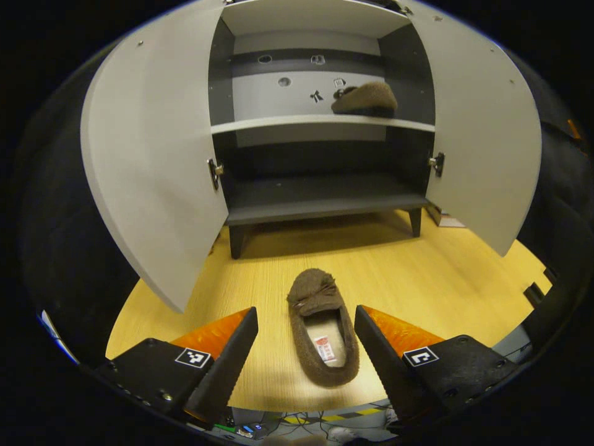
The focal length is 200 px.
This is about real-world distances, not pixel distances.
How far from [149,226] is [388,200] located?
1.334 feet

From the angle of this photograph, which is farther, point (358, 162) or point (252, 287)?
point (358, 162)

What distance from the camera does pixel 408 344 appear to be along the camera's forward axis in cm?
7.4

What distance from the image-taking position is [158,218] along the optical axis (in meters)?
0.16

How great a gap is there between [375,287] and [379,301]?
3.6cm

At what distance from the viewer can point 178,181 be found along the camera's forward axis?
0.20m

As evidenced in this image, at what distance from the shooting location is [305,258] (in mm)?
413

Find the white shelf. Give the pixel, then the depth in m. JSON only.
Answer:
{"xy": [288, 121], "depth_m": 0.274}

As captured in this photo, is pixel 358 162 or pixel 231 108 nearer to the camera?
pixel 231 108

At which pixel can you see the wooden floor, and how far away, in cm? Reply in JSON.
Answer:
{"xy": [443, 279], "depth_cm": 30.0}

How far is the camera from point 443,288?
28.1 centimetres

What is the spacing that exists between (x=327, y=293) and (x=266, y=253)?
0.22m

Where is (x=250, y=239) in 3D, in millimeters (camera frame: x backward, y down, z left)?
(-495, 47, 118)

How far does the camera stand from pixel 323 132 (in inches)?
21.35

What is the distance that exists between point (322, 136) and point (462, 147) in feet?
1.34

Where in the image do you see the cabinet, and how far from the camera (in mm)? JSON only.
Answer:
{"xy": [319, 198], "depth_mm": 409}

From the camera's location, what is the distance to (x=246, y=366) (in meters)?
0.21

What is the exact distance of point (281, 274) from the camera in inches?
14.93

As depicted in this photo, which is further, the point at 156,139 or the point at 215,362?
the point at 156,139

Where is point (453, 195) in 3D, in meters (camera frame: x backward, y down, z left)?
(-0.289, -0.062, -0.297)
